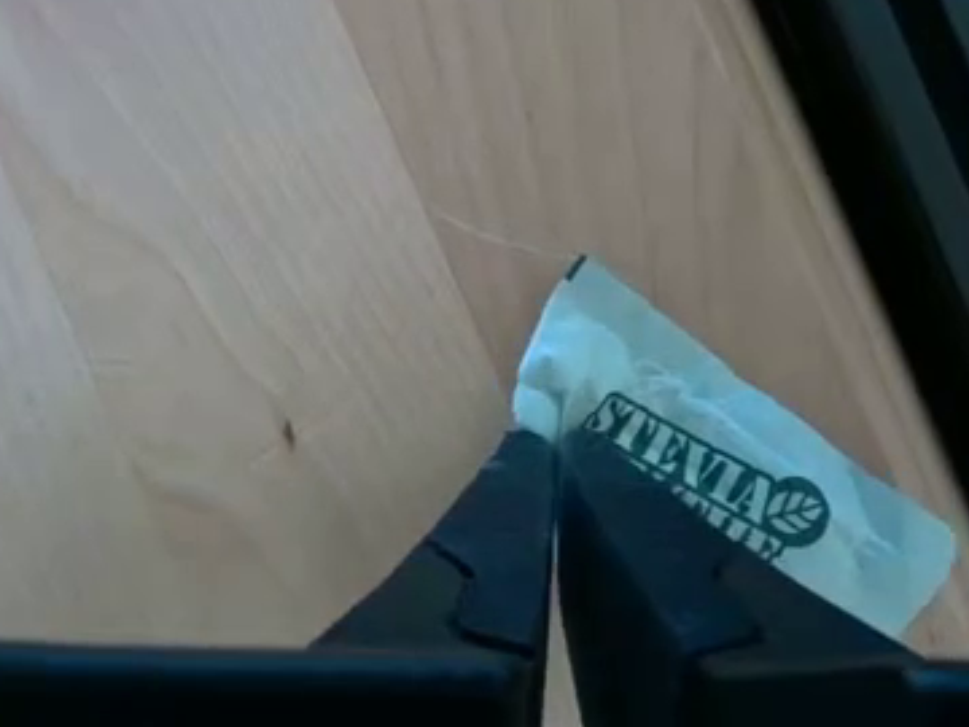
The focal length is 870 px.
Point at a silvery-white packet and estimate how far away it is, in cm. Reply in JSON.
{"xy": [623, 378], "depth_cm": 9.8}
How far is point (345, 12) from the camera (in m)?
0.100
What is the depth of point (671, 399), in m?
0.098
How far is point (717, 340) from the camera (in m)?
0.101
